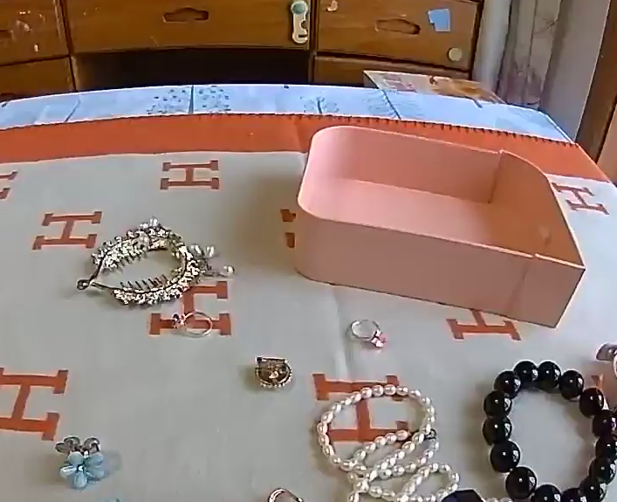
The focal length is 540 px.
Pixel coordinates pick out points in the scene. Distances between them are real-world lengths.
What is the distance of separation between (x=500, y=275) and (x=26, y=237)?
313 millimetres

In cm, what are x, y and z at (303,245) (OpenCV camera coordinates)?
(-0.3, -0.3, 31.7)

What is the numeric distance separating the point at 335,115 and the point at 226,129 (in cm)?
10.9

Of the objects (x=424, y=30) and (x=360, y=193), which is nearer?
(x=360, y=193)

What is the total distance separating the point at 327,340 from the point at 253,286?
58mm

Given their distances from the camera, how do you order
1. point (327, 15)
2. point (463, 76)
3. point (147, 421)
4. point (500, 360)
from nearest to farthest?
point (147, 421)
point (500, 360)
point (327, 15)
point (463, 76)

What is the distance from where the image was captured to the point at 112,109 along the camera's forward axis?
0.517m

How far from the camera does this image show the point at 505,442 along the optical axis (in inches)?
9.28

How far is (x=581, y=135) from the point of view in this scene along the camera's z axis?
0.928 m

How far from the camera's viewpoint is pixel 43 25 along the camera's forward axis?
0.945 meters

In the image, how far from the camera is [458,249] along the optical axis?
29.7 cm

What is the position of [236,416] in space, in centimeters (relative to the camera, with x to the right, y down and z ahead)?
(-3.3, 7.9, 24.7)

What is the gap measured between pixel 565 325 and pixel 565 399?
6.3cm

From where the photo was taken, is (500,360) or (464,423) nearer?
(464,423)

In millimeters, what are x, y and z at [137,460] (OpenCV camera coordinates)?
(-76, 94, 220)

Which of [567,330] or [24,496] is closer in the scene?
[24,496]

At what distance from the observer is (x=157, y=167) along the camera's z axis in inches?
16.66

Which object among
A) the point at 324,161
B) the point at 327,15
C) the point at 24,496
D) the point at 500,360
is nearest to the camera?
the point at 24,496

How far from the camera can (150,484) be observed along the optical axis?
0.212m

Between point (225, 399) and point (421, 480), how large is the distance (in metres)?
0.103

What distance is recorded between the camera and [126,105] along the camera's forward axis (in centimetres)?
52.5

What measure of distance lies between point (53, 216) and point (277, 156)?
18.7 cm

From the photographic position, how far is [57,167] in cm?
42.0
